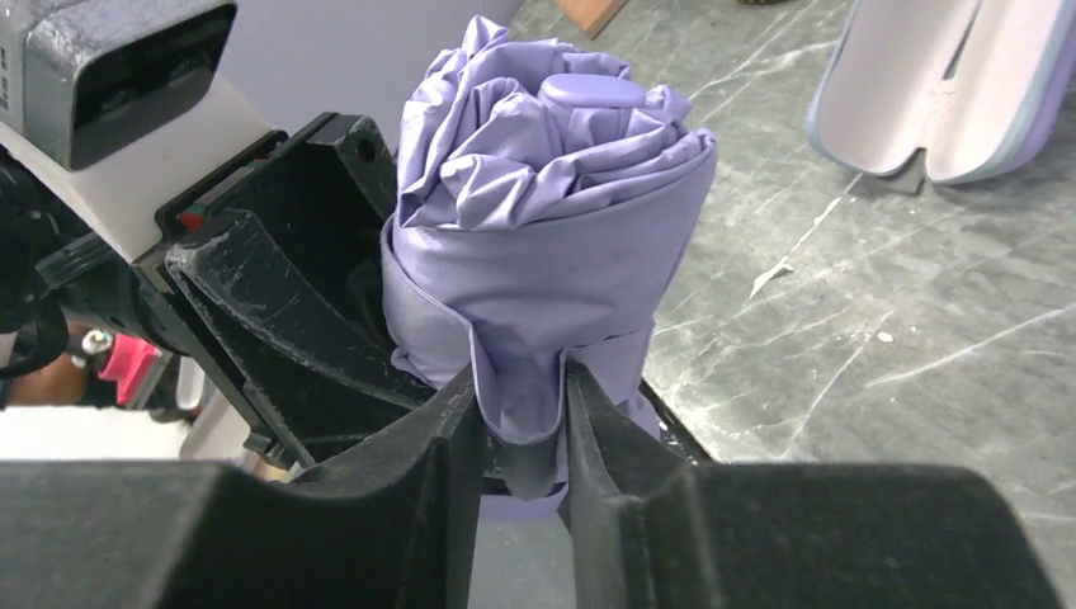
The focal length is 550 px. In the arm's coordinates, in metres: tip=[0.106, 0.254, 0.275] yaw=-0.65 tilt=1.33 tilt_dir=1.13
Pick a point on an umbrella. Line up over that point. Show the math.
Umbrella: at (558, 168)
Going straight down, the gripper lands at: (821, 457)
Error right in the picture ≈ 0.043 m (as if seen from straight overhead; perspective puts the point's pixel left of the landing spot)
Error up in the picture ≈ 0.024 m
Picture right, in the arm's axes = (cos(yaw), sin(yaw)) = (cos(-0.65), sin(-0.65)) = (0.796, -0.605)
Picture up, in the arm's axes = (-sin(yaw), cos(yaw)) = (0.605, 0.796)
Move = error right × picture right + error up × picture up = 0.043 × (0.796, -0.605) + 0.024 × (0.605, 0.796) = (0.049, -0.007) m
Goal = tip + move = (0.106, 0.254) + (0.049, -0.007) = (0.155, 0.247) m
Length of the move = √(0.049² + (-0.007)²) = 0.049 m
Lined up to begin with (within 0.02 m)? 0.049 ≥ 0.02, so no
